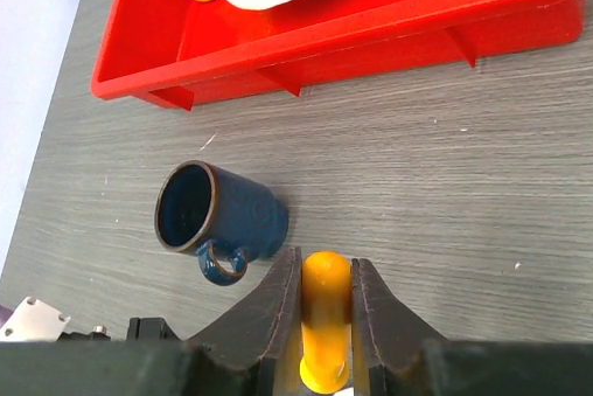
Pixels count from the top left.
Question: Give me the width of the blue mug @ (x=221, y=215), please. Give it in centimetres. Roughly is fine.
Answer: The blue mug @ (x=221, y=215): about 7 centimetres.

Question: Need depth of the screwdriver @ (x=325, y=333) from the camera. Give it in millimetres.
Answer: 132 millimetres from the camera.

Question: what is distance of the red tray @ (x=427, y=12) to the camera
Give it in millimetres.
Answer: 226 millimetres from the camera.

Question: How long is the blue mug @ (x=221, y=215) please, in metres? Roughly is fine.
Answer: Looks like 0.09 metres.

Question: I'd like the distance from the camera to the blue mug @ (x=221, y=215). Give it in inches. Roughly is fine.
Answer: Estimated at 12 inches.

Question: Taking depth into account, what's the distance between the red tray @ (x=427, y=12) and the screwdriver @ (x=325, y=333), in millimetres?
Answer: 170 millimetres or so.

